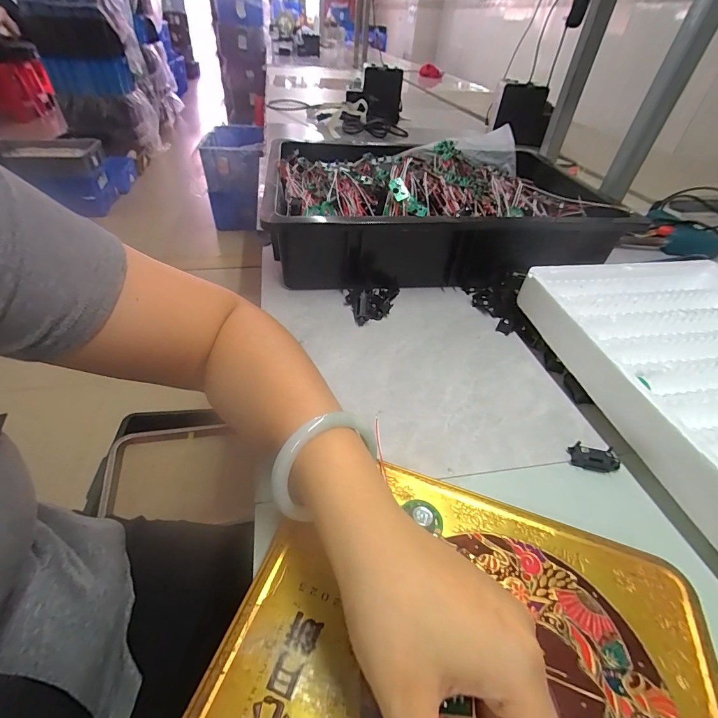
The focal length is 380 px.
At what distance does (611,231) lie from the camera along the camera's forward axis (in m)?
0.425

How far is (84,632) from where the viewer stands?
0.279 m

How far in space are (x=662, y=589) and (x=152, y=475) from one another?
3.015 feet

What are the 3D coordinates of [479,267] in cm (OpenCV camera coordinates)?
(14.4, -11.0, 45.0)

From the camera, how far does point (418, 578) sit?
0.148 meters

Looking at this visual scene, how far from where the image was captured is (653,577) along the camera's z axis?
0.218m

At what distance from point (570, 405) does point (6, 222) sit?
1.319 feet

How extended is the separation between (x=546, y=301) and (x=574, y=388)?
8.5 cm

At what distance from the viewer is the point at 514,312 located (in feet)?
1.399

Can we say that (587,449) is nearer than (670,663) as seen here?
No

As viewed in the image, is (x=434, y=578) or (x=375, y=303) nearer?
(x=434, y=578)

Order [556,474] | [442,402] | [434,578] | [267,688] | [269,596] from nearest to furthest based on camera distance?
1. [434,578]
2. [267,688]
3. [269,596]
4. [556,474]
5. [442,402]

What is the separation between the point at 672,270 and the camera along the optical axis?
41.9 centimetres

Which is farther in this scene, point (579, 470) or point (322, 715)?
point (579, 470)

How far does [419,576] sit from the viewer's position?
14.9cm

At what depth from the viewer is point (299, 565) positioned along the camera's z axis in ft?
0.703

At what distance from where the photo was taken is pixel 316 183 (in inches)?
19.61

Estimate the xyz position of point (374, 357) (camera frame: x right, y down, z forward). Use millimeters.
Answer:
(15, -2, 371)

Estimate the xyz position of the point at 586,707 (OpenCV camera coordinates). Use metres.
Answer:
(0.106, 0.162, 0.175)

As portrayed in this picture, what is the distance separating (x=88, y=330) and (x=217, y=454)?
761 mm

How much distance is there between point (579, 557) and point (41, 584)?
0.374 meters

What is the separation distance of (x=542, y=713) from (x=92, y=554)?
0.356 metres

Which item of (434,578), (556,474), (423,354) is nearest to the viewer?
(434,578)
